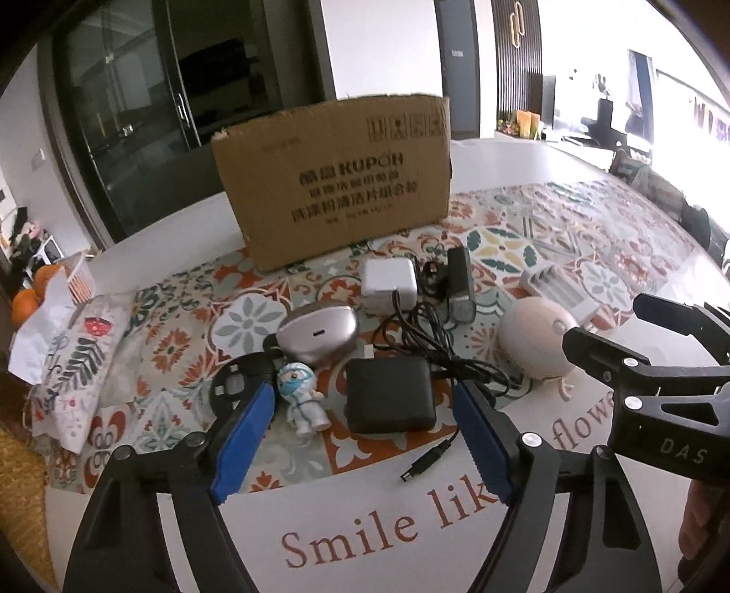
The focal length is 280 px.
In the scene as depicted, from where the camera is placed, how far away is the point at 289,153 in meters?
0.206

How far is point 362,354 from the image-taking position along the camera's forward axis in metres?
0.211

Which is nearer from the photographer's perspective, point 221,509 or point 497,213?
point 221,509

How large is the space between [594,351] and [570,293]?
155mm

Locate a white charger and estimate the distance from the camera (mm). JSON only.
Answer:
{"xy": [389, 284], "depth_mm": 215}

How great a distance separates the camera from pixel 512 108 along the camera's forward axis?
193.6 centimetres

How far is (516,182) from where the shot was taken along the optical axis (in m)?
0.403

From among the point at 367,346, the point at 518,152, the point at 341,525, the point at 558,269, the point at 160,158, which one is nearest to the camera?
the point at 341,525

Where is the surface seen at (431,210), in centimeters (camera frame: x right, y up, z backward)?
(8.0, 11.5, -30.1)

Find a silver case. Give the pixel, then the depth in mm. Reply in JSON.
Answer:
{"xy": [319, 335], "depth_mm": 193}

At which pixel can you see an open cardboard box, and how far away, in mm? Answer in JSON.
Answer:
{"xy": [335, 182], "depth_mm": 241}

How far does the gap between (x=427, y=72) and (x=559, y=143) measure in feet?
6.169

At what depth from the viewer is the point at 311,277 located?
27.8 cm

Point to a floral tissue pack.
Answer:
(77, 365)

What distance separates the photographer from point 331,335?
19.4 centimetres

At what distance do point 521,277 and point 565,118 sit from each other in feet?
11.464

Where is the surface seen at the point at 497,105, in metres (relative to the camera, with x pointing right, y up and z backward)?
(1.304, 1.963, -1.918)

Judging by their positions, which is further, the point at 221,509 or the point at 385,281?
the point at 385,281

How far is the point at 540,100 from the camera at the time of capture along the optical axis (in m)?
1.868

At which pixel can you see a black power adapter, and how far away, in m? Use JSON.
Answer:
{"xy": [388, 394], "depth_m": 0.158}

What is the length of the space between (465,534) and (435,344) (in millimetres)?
126

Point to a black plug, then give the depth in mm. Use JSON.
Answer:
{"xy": [458, 283], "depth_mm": 212}

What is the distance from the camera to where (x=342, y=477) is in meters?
0.150
